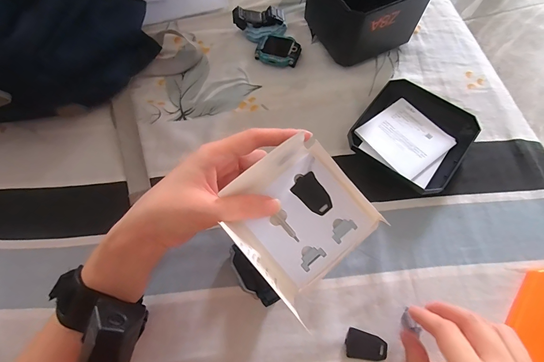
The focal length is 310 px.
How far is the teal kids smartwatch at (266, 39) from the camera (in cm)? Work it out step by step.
Edges: (232, 10), (295, 66)
True size ≈ 10.7 cm
Apparent size = √((295 - 232)² + (66 - 10)²) = 84 px
Distance from the camera = focal length × true size / apparent size = 310 × 10.7 / 84 = 39.5 cm
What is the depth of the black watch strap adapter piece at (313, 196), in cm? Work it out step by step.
Edges: (295, 176), (329, 209)
True size ≈ 3.8 cm
Apparent size = √((329 - 295)² + (209 - 176)²) = 47 px
Distance from the camera = focal length × true size / apparent size = 310 × 3.8 / 47 = 25.1 cm
